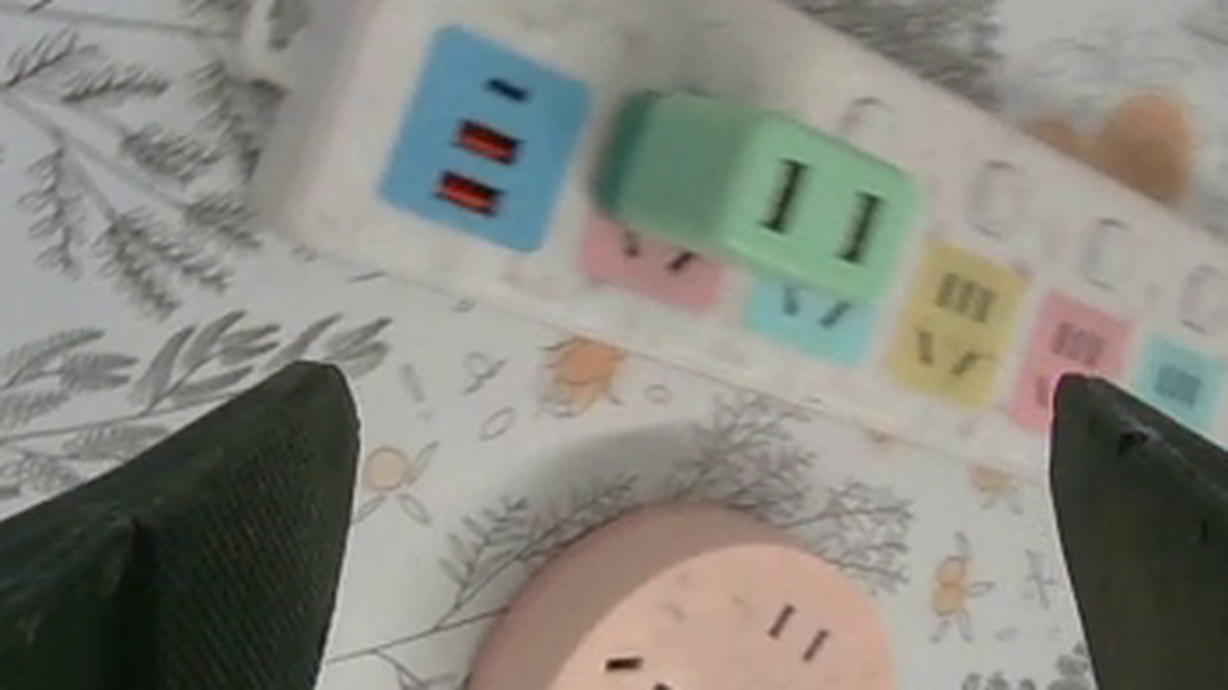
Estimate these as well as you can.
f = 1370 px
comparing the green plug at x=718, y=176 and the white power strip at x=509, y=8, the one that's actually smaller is the green plug.
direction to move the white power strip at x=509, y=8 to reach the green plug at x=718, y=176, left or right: right
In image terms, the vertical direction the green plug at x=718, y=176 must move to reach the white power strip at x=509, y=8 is up.
